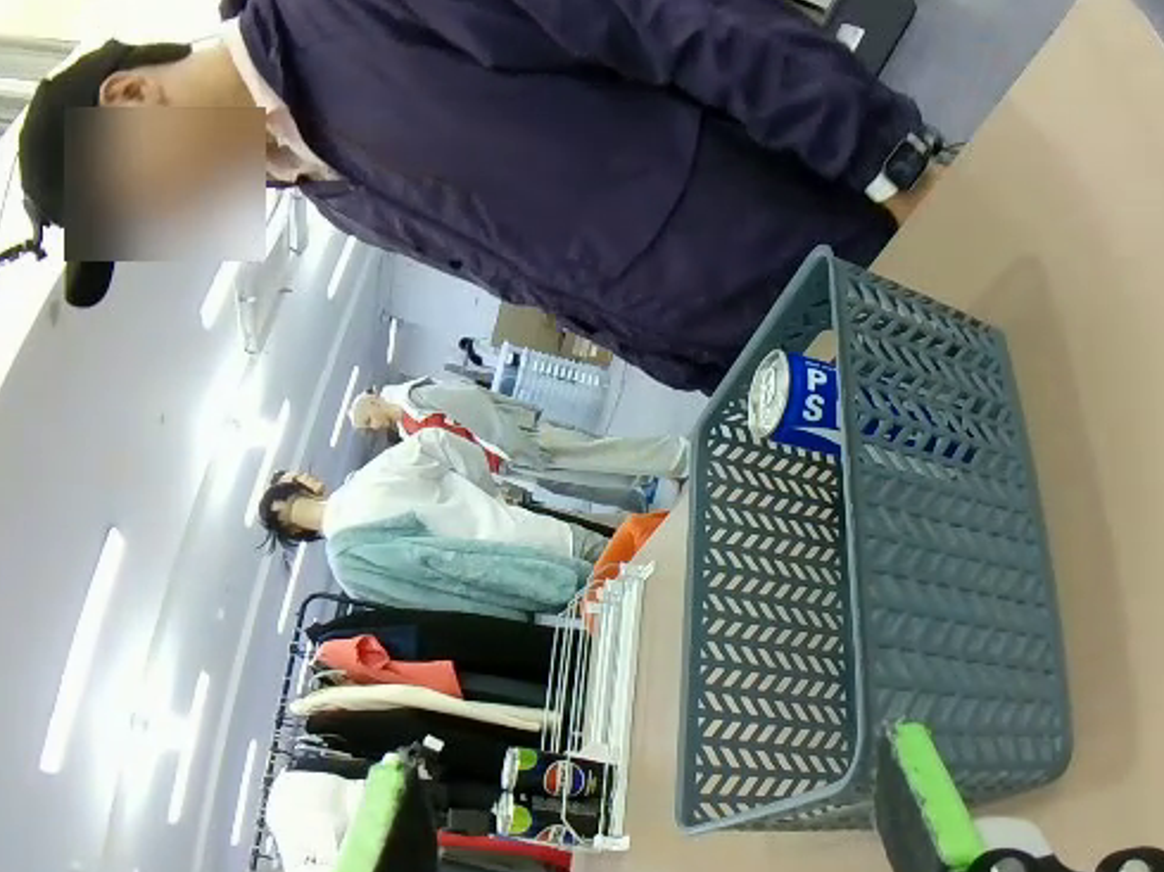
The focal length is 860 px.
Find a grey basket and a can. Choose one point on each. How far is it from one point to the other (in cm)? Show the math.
Grey basket: pixel (873, 588), depth ≈ 37.3 cm
Can: pixel (794, 388), depth ≈ 52.9 cm
Difference in the image plane ≈ 10.3 cm
Depth difference = 52.9 - 37.3 = 15.6 cm
Straight-line distance = √(difference in the image plane² + depth difference²) = √(10.3² + 15.6²) = 18.7 cm
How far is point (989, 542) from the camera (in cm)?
40.8
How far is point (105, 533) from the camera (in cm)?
283.3
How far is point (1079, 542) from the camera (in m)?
0.40
